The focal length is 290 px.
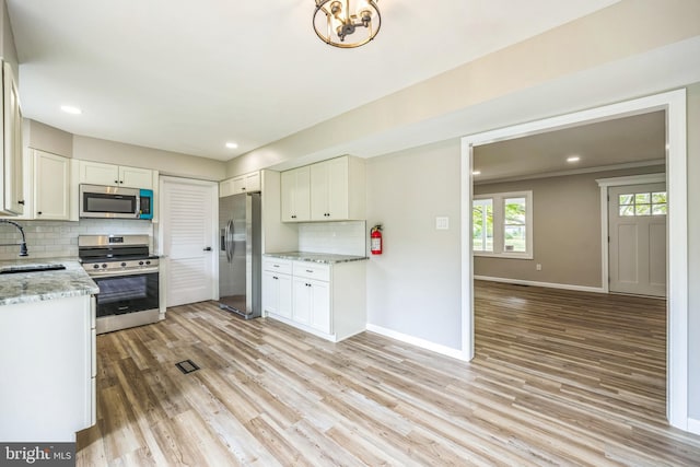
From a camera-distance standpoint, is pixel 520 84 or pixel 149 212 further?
pixel 149 212

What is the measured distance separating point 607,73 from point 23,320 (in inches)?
136

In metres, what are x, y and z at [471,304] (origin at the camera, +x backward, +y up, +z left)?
(-2.79, -0.68, -1.16)

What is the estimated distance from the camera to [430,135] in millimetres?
2762

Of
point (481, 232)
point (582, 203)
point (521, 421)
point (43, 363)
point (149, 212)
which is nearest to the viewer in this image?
point (43, 363)

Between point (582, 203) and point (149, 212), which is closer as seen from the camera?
point (149, 212)

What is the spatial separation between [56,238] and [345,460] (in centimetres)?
438

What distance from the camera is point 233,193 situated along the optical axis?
4742mm

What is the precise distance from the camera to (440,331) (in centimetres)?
300

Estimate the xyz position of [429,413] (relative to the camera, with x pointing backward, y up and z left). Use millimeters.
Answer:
(-2021, -1244, -546)

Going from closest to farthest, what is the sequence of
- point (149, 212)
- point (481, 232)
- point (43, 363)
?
point (43, 363)
point (149, 212)
point (481, 232)

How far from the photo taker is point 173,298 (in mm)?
4633

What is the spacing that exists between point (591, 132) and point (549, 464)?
364cm

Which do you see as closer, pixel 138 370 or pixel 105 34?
pixel 105 34

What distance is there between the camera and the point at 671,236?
1.83 m

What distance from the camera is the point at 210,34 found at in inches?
71.6

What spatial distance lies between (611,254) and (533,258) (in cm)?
126

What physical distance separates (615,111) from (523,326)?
271cm

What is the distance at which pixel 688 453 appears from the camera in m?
1.65

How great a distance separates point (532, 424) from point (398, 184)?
2.40 m

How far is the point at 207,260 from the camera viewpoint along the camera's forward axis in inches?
196

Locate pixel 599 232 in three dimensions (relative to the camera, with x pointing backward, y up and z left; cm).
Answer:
(-549, 2, -468)

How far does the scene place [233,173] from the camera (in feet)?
15.6
